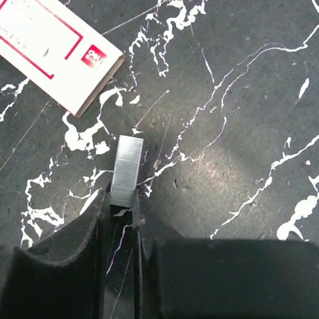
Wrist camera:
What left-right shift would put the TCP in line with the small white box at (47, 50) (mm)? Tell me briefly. Around 35 millimetres to the left.
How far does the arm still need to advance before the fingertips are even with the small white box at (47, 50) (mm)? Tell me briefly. Still 52 millimetres.
